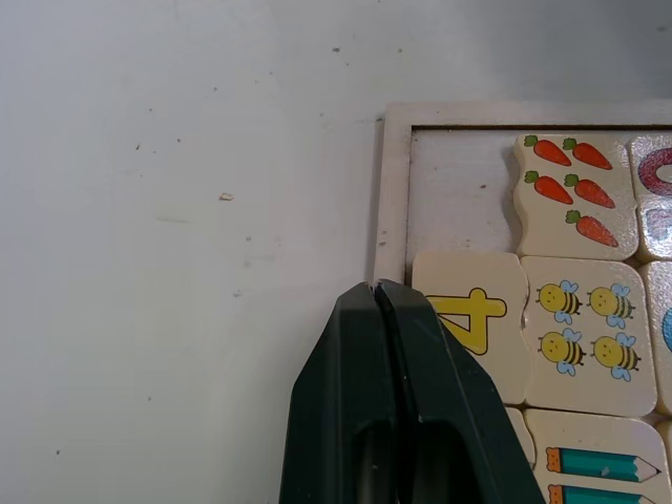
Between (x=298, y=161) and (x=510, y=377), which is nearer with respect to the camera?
(x=510, y=377)

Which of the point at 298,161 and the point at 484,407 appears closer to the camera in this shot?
the point at 484,407

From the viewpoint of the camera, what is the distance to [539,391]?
0.307 ft

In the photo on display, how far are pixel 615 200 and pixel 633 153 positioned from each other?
0.61 inches

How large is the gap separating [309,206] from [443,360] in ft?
0.214

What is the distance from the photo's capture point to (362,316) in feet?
0.261

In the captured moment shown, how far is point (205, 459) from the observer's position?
0.100 meters

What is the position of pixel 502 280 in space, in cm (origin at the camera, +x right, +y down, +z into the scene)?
(4.1, 0.7, 10.2)

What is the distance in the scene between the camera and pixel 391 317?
8.1 centimetres

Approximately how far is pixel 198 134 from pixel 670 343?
0.460 ft

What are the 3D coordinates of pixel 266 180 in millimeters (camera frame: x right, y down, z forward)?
(-21, -21, 125)

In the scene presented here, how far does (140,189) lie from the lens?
13.0cm

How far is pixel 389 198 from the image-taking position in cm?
11.5

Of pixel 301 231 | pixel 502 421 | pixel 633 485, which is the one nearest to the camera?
pixel 502 421

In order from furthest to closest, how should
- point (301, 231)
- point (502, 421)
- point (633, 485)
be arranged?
point (301, 231), point (633, 485), point (502, 421)

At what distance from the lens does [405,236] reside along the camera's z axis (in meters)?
0.111

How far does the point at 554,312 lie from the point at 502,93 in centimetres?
6.7

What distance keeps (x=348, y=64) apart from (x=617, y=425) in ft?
0.406

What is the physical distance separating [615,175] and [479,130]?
0.123ft

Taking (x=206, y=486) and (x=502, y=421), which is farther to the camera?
(x=206, y=486)

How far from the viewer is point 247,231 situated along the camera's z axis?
120 mm

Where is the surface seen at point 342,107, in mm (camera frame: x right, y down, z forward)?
(2, -45, 130)

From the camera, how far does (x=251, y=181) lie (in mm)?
125
